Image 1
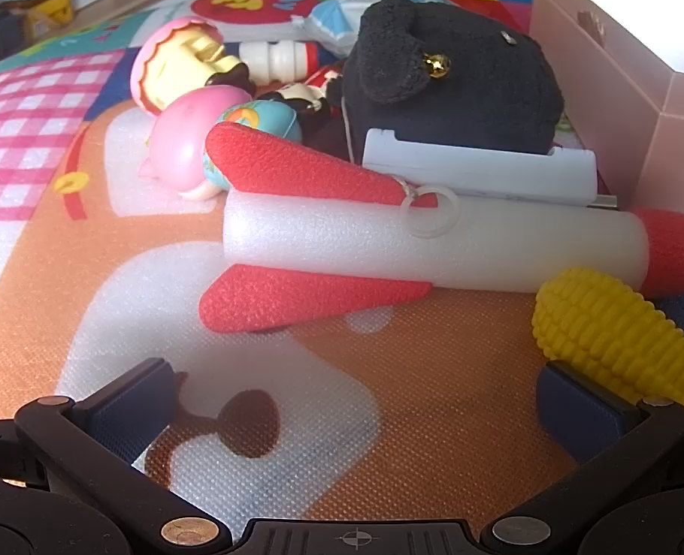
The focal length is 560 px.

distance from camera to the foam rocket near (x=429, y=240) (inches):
6.5
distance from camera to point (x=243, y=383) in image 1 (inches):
6.3
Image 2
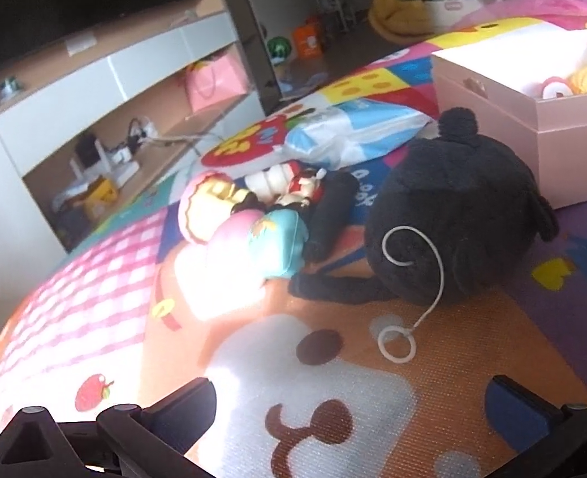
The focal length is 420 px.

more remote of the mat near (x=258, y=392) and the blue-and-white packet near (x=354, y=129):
blue-and-white packet
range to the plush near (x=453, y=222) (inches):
5.9
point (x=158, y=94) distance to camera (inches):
80.5
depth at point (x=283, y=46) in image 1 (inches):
11.6
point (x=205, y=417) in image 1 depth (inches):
5.9
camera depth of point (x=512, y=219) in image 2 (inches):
6.0
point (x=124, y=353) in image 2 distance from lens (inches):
9.6
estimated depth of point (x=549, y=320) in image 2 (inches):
6.2
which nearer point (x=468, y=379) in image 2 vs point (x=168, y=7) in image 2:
point (x=468, y=379) in image 2
